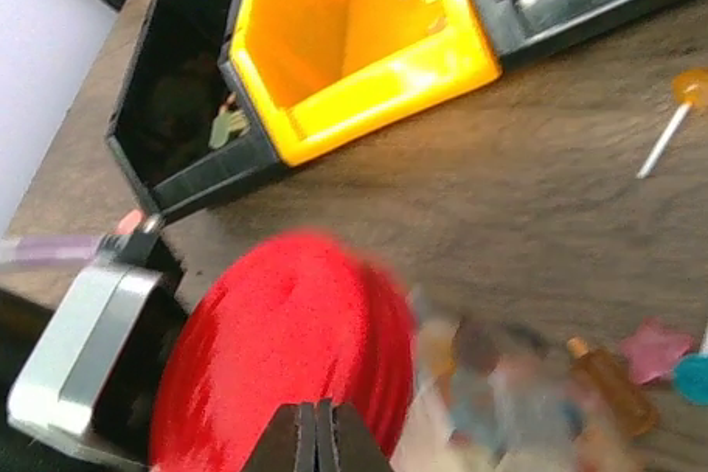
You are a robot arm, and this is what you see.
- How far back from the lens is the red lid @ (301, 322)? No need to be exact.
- 121 millimetres
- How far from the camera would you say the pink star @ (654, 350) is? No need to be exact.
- 193 millimetres
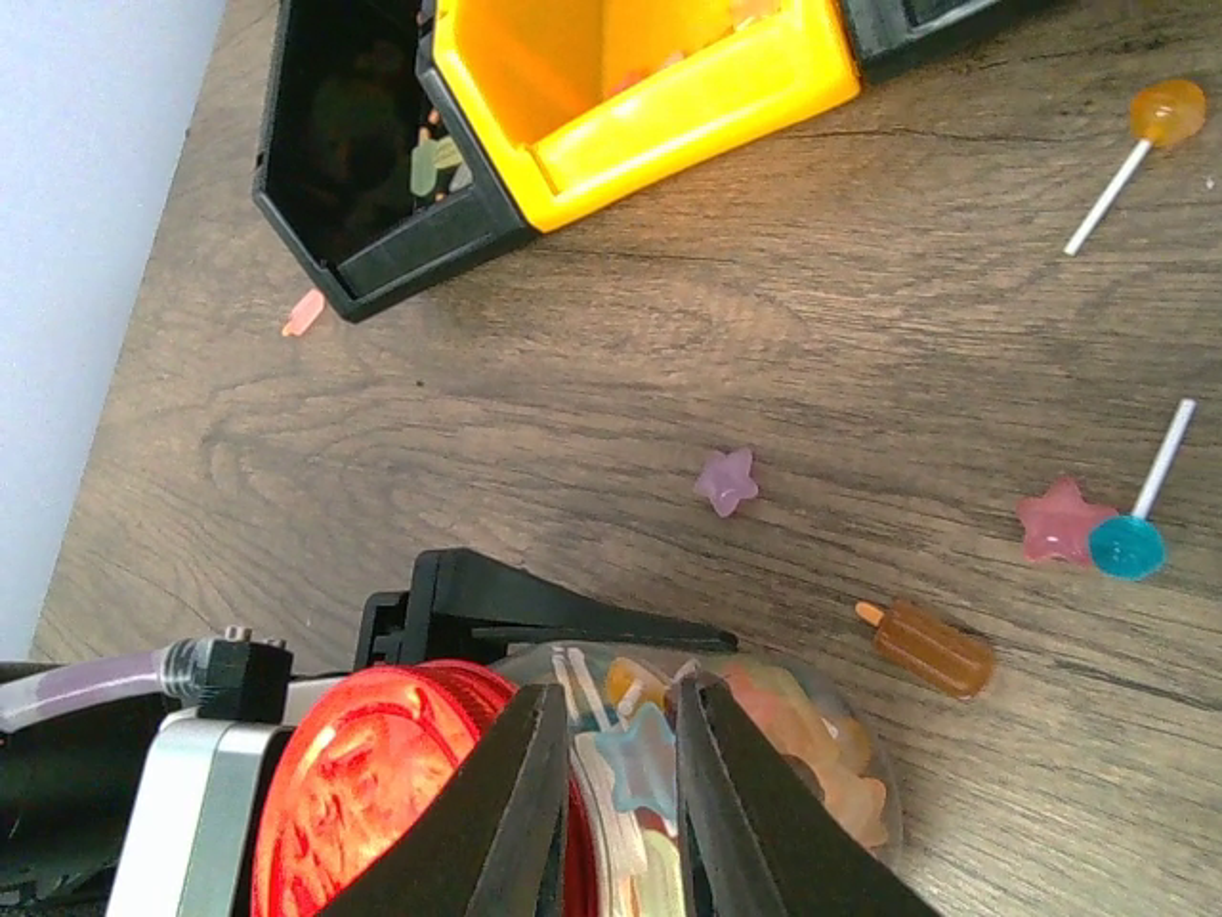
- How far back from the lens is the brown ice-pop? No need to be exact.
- 186 millimetres
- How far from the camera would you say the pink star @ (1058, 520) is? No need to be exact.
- 176 millimetres
